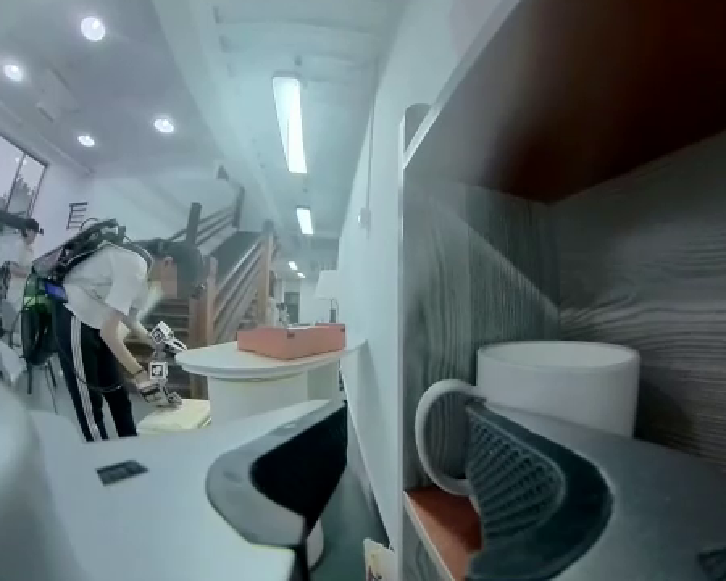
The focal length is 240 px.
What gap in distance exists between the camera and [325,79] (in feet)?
5.708

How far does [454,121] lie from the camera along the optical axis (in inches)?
3.70

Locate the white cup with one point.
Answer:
(559,380)

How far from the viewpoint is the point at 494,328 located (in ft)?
0.477

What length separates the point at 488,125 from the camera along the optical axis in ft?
0.300

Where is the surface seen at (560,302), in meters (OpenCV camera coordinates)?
(0.151, 0.010, 0.150)

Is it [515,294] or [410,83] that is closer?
[515,294]

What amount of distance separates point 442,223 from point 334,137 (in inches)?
115.59

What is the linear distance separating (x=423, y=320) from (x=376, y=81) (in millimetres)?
1971

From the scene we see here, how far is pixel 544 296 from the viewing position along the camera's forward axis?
15.5cm

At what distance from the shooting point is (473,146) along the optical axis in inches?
4.29

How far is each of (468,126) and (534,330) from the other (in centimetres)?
14.6

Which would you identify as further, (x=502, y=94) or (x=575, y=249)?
(x=575, y=249)

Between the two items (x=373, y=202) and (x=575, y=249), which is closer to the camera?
(x=575, y=249)

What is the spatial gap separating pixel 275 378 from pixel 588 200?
711 millimetres

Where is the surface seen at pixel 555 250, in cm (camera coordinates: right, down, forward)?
(15.0, -3.1, 15.3)

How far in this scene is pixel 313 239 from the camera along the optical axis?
4.012 metres

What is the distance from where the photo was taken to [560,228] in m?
0.148
